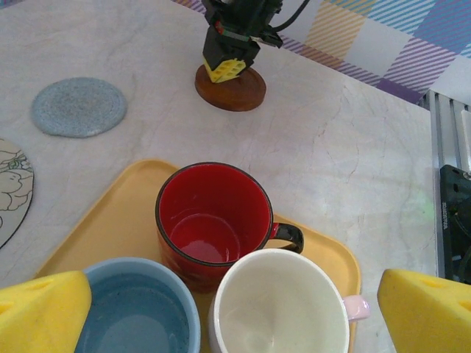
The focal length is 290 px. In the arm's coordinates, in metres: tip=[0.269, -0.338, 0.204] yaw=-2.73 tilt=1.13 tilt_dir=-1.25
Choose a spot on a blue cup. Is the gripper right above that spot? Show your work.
Blue cup: pixel (143, 312)
Going straight down, the gripper lands at: (202, 338)
Error right in the image ≈ -0.042 m
Error up in the image ≈ 0.030 m
Image right, in the arm's axes = (cos(yaw), sin(yaw)) = (cos(-2.73), sin(-2.73)) = (-0.916, -0.400)
Image up, in the arm's axes = (-sin(yaw), cos(yaw)) = (0.400, -0.916)
Move = error right * image right + error up * image up = -0.042 * (-0.916, -0.400) + 0.030 * (0.400, -0.916) = (0.050, -0.011) m
New position = tip + move = (0.269, -0.338) + (0.050, -0.011) = (0.319, -0.349) m
Length of the move = sqrt(0.050^2 + (-0.011)^2) = 0.051 m
Lined up (within 0.02 m)? 0.051 >= 0.02, so no
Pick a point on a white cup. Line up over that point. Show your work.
White cup: pixel (277, 304)
Going straight down, the gripper lands at: (202, 338)
Error right in the image ≈ 0.065 m
Error up in the image ≈ 0.035 m
Image right, in the arm's axes = (cos(yaw), sin(yaw)) = (cos(-2.73), sin(-2.73)) = (-0.916, -0.400)
Image up, in the arm's axes = (-sin(yaw), cos(yaw)) = (0.400, -0.916)
Move = error right * image right + error up * image up = 0.065 * (-0.916, -0.400) + 0.035 * (0.400, -0.916) = (-0.046, -0.058) m
New position = tip + move = (0.269, -0.338) + (-0.046, -0.058) = (0.223, -0.396) m
Length of the move = sqrt((-0.046)^2 + (-0.058)^2) = 0.074 m
Lined up before moving (within 0.02 m)? 0.074 >= 0.02, so no
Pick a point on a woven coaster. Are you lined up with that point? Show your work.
Woven coaster: pixel (79, 107)
Going straight down, the gripper lands at: (202, 338)
Error right in the image ≈ -0.161 m
Error up in the image ≈ 0.263 m
Image right, in the arm's axes = (cos(yaw), sin(yaw)) = (cos(-2.73), sin(-2.73)) = (-0.916, -0.400)
Image up, in the arm's axes = (-sin(yaw), cos(yaw)) = (0.400, -0.916)
Move = error right * image right + error up * image up = -0.161 * (-0.916, -0.400) + 0.263 * (0.400, -0.916) = (0.253, -0.177) m
New position = tip + move = (0.269, -0.338) + (0.253, -0.177) = (0.522, -0.515) m
Length of the move = sqrt(0.253^2 + (-0.177)^2) = 0.309 m
Lined up (within 0.02 m)? 0.309 >= 0.02, so no
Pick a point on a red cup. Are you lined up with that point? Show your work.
Red cup: pixel (215, 213)
Going straight down, the gripper lands at: (202, 338)
Error right in the image ≈ 0.013 m
Error up in the image ≈ 0.123 m
Image right, in the arm's axes = (cos(yaw), sin(yaw)) = (cos(-2.73), sin(-2.73)) = (-0.916, -0.400)
Image up, in the arm's axes = (-sin(yaw), cos(yaw)) = (0.400, -0.916)
Move = error right * image right + error up * image up = 0.013 * (-0.916, -0.400) + 0.123 * (0.400, -0.916) = (0.037, -0.118) m
New position = tip + move = (0.269, -0.338) + (0.037, -0.118) = (0.306, -0.456) m
Length of the move = sqrt(0.037^2 + (-0.118)^2) = 0.124 m
Lined up (within 0.02 m)? 0.124 >= 0.02, so no
